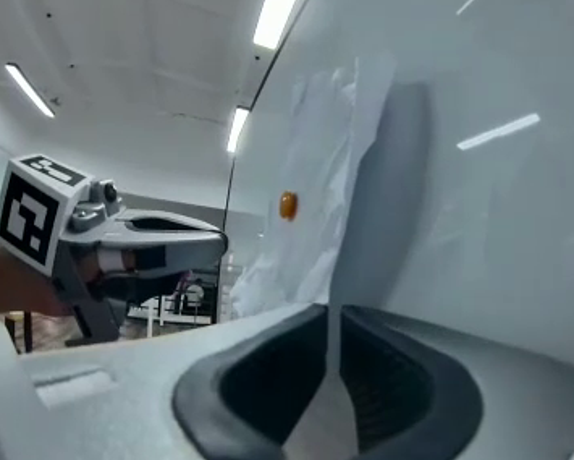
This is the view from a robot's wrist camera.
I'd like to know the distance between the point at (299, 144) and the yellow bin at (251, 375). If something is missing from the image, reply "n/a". n/a
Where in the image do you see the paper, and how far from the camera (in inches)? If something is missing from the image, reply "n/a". (317, 191), 7.4 inches
